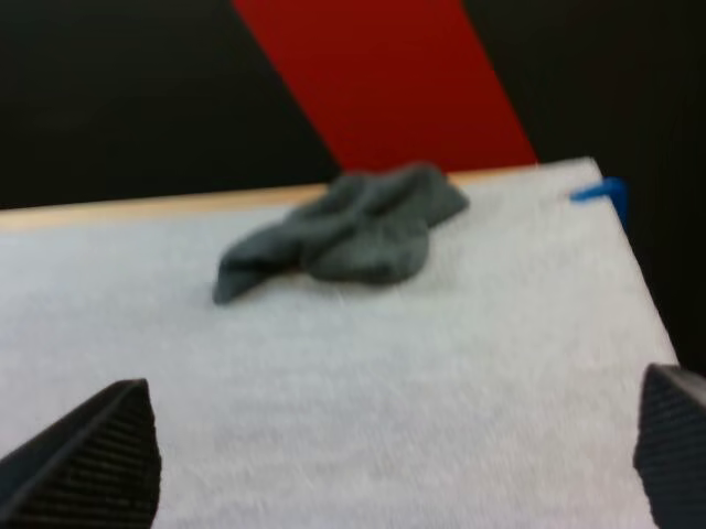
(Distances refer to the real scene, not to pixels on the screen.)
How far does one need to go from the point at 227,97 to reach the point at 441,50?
302mm

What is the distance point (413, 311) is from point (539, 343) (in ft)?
0.357

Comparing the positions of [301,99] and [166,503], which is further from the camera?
[301,99]

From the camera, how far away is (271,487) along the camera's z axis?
0.442m

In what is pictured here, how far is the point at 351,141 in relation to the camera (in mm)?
965

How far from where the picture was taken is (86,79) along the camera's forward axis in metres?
0.947

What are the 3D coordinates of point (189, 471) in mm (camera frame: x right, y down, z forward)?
(-118, 135, 464)

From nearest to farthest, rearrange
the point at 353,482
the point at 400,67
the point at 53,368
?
the point at 353,482 < the point at 53,368 < the point at 400,67

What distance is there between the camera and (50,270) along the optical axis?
2.332 ft

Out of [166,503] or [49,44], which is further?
[49,44]

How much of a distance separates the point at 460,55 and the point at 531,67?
3.81 inches

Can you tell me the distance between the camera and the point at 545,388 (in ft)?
1.570

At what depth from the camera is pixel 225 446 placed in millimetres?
477

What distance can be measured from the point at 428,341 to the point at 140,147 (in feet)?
2.054

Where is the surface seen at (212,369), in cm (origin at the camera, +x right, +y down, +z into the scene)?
(-12.0, 7.7, 54.6)

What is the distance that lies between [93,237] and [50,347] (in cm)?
18.7

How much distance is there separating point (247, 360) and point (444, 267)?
196mm

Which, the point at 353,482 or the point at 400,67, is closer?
the point at 353,482

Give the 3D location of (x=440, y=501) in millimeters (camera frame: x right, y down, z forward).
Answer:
(49, 140, 415)

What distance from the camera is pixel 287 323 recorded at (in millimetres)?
579

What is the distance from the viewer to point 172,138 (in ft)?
3.155

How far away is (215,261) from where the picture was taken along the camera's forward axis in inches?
26.67

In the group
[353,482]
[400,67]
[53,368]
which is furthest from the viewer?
[400,67]
